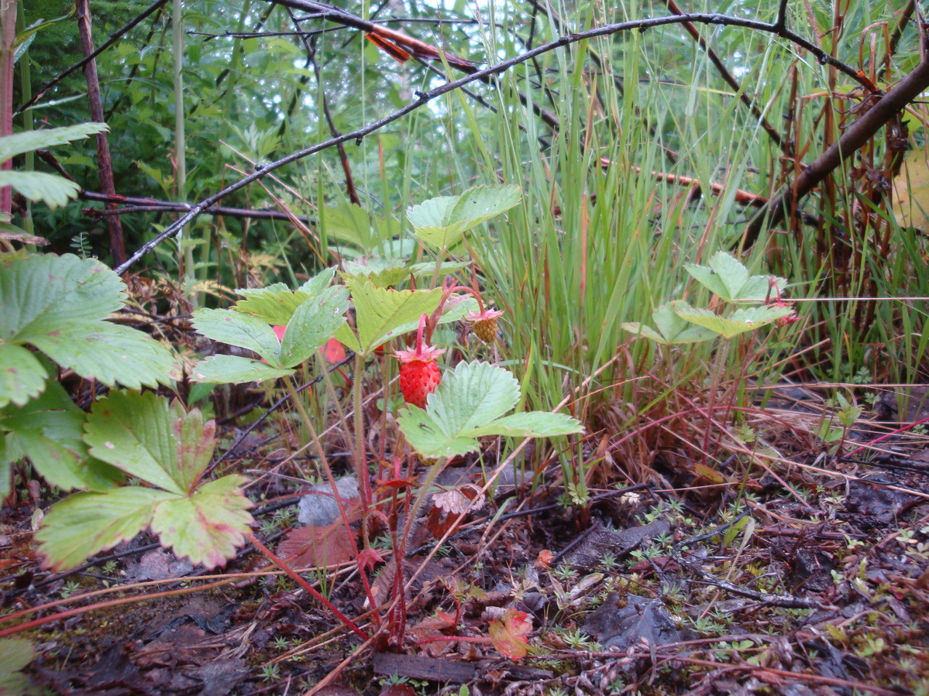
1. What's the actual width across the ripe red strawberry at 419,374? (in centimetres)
1.0 cm.
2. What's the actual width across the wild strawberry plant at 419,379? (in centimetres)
9.4 cm.
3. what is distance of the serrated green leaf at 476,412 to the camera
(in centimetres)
15.1 cm.
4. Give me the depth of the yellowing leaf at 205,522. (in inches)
5.0 in.
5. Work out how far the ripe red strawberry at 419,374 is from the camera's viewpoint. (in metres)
0.163 m.
